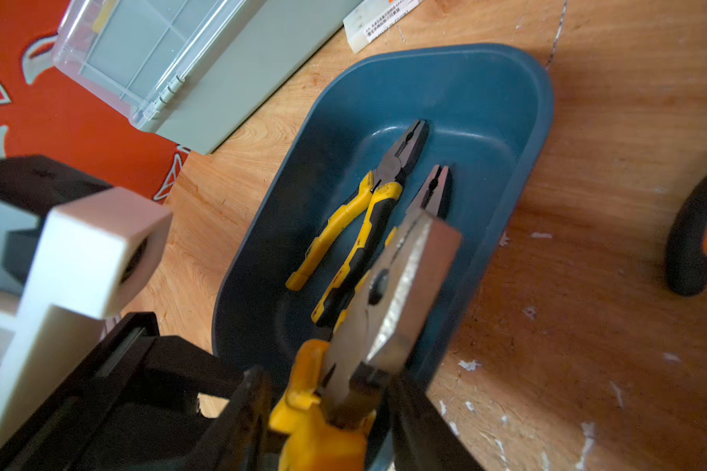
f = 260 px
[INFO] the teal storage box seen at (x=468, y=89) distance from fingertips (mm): 183
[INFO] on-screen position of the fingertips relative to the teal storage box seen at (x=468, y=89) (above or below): below
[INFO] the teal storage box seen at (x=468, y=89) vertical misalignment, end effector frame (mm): 88 up
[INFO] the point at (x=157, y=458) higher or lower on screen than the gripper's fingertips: lower
